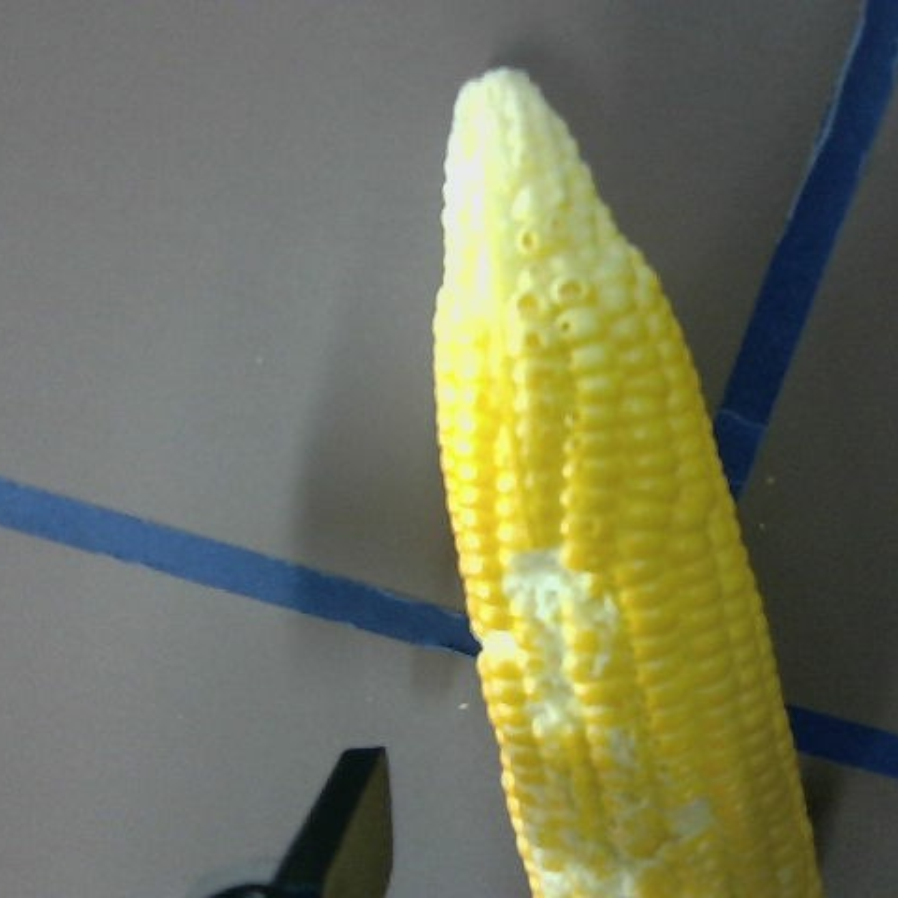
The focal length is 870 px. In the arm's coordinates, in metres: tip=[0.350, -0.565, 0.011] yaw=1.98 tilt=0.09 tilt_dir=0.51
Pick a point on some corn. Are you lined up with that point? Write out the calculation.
Corn: pixel (601, 616)
Spot straight below the gripper: (646, 763)
Offset right in the picture ≈ -0.008 m
Offset up in the picture ≈ 0.039 m
Picture right, in the arm's axes = (cos(yaw), sin(yaw)) = (cos(1.98), sin(1.98)) = (-0.398, 0.917)
Picture up, in the arm's axes = (-sin(yaw), cos(yaw)) = (-0.917, -0.398)
Move = offset right × picture right + offset up × picture up = -0.008 × (-0.398, 0.917) + 0.039 × (-0.917, -0.398) = (-0.033, -0.023) m
New position = tip + move = (0.350, -0.565) + (-0.033, -0.023) = (0.317, -0.588) m
Length of the move = √((-0.033)² + (-0.023)²) = 0.040 m
Lined up (within 0.02 m)? 0.040 ≥ 0.02, so no
